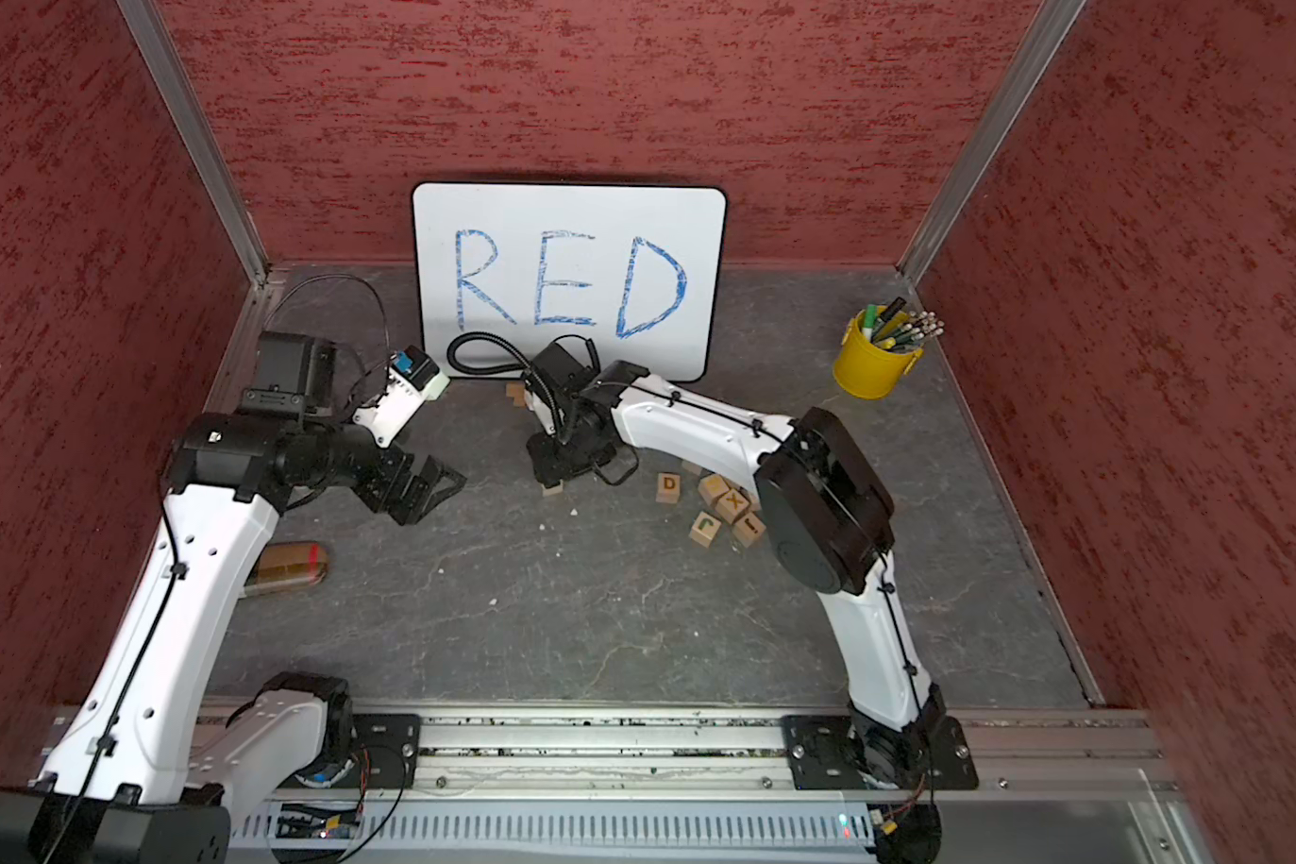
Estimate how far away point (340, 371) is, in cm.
61.0
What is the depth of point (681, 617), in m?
0.856
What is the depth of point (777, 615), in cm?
85.6
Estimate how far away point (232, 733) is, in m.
0.547
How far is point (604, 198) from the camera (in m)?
0.897
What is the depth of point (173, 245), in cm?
100.5
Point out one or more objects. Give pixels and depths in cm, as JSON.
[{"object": "wooden block green J", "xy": [705, 525], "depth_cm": 90.0}]
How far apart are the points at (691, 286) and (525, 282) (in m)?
0.230
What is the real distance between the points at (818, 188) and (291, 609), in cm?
100.6
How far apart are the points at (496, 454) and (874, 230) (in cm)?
76.8
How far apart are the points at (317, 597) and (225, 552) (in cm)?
46.7
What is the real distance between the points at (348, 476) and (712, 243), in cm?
56.2
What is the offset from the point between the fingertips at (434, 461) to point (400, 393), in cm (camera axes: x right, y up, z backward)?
-1.6, 8.0, 8.7
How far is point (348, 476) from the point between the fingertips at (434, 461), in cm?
13.2
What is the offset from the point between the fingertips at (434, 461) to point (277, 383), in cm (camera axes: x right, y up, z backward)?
-9.5, 9.6, 17.7
